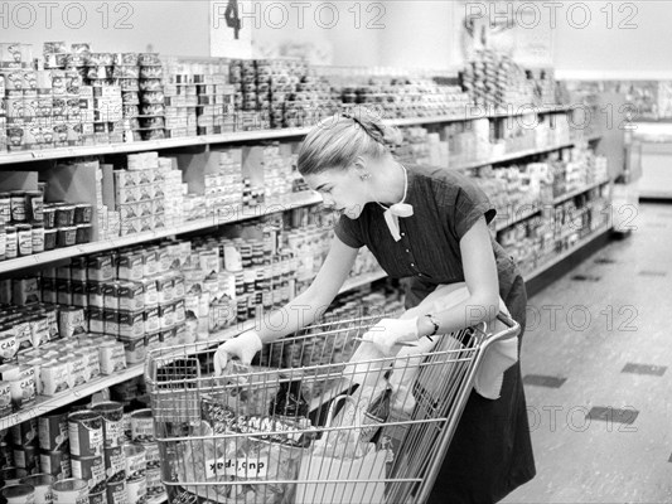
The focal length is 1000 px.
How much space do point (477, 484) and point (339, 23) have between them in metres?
8.67

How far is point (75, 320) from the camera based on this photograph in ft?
13.4

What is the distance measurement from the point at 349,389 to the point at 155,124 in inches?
82.8

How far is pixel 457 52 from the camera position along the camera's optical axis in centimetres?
958

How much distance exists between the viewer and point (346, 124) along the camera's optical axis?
106 inches

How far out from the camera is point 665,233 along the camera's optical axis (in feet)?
39.9

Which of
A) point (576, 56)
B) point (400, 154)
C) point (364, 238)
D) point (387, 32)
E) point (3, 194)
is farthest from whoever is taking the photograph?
point (576, 56)

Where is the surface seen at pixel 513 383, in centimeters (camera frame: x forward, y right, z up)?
(319, 57, -42)

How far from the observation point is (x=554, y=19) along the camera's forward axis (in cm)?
1274

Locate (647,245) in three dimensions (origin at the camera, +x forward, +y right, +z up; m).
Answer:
(11.29, 3.50, 0.08)

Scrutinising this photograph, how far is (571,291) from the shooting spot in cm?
901

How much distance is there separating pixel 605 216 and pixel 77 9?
23.3 ft

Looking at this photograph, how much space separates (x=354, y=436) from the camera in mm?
2471

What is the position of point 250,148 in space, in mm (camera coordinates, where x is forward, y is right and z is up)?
(5055, -432, 524)

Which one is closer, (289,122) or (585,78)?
(289,122)

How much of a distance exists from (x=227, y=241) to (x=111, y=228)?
1007 millimetres

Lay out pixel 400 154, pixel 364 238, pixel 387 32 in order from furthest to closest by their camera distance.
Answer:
pixel 387 32 → pixel 400 154 → pixel 364 238

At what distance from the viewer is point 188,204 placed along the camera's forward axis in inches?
177

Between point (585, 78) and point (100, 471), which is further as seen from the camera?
point (585, 78)

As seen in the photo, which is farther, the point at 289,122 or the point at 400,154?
the point at 400,154

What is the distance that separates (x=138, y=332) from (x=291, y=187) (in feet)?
4.97

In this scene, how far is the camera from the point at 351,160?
2643 millimetres

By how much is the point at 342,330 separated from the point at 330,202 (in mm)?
347
